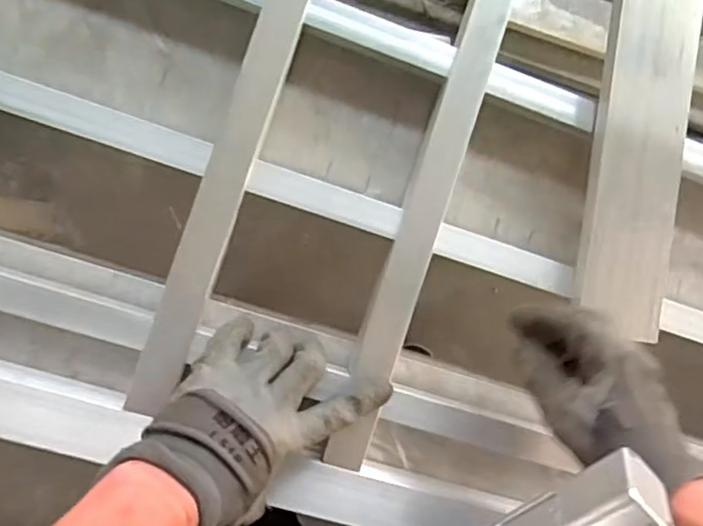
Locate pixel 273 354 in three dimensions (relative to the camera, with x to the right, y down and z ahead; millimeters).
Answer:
(-54, 65, 485)

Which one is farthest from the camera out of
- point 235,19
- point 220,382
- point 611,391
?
point 235,19

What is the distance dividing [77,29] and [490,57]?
0.32 meters

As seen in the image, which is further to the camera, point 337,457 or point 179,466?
point 337,457

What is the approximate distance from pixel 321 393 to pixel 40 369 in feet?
0.71

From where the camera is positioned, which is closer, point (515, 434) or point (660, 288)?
point (660, 288)

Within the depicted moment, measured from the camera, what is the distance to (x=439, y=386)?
1.828ft

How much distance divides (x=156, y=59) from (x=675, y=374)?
4.312 feet

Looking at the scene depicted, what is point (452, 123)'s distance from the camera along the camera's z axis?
0.51 metres

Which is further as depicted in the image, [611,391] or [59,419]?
[59,419]

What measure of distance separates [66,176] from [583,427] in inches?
42.91

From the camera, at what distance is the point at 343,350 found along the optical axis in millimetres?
532

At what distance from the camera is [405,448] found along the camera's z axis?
559 mm

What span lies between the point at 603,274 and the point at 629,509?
23.9cm

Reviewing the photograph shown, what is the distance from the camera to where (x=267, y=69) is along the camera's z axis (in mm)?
498

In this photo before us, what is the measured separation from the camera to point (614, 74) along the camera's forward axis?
497 millimetres

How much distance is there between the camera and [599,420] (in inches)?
15.26

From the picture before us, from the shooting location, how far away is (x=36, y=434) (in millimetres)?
492

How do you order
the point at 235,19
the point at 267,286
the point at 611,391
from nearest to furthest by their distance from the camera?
the point at 611,391, the point at 235,19, the point at 267,286

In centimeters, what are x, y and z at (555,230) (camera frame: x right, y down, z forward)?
(18.0, -2.8, 55.4)

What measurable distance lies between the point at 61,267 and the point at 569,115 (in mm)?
423

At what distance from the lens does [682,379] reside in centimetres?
141.2

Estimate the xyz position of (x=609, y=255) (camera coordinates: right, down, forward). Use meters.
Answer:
(0.207, -0.006, 0.504)
